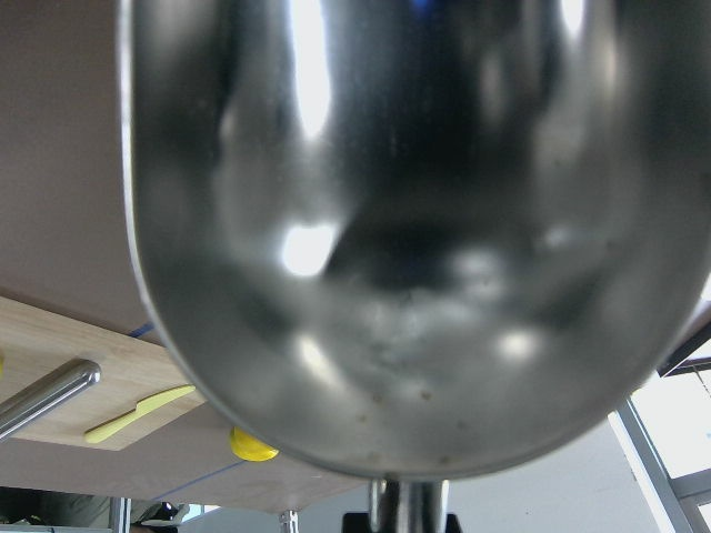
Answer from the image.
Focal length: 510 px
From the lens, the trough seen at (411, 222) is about 12.1 centimeters away.
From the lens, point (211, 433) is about 74.4 centimeters away.
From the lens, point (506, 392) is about 10.7 centimeters away.
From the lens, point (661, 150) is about 11.0 centimeters away.
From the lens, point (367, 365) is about 11.4 centimeters away.
